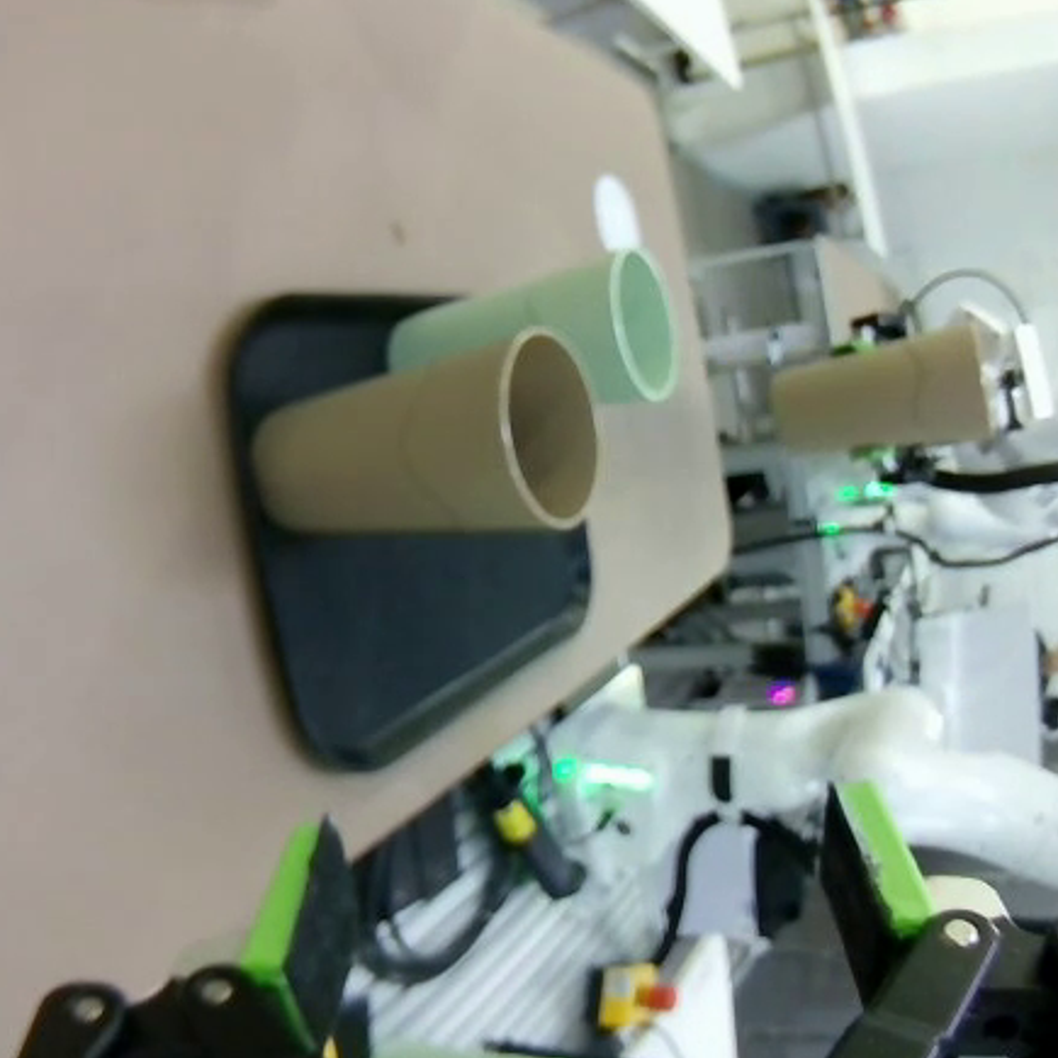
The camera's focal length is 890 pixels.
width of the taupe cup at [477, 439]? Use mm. 72 mm
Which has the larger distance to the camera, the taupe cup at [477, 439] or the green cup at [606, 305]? the green cup
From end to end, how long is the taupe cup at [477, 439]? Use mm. 168 mm
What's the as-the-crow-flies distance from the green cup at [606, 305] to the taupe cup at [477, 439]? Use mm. 138 mm
